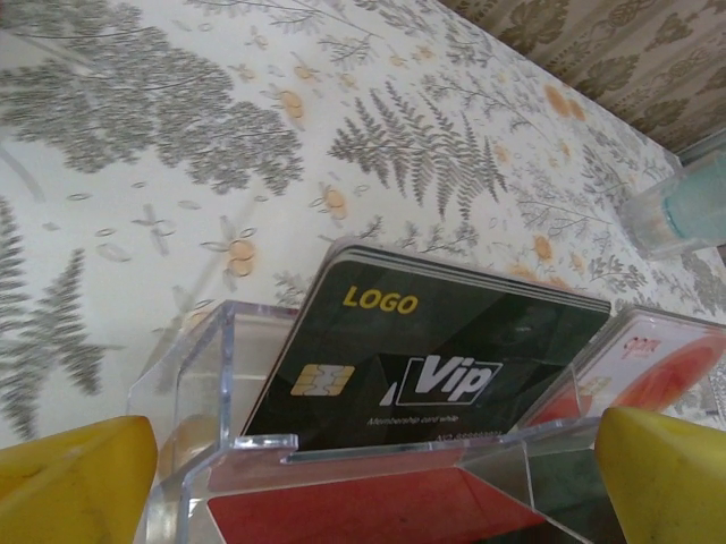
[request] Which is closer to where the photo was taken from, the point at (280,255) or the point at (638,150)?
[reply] the point at (280,255)
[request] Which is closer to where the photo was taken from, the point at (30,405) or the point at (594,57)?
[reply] the point at (30,405)
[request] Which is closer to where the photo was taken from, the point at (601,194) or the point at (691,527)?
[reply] the point at (691,527)
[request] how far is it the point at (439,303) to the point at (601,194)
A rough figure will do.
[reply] 420 mm
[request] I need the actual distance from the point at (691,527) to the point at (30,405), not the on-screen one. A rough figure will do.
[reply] 161 mm
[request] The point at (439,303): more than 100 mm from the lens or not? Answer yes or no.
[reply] no
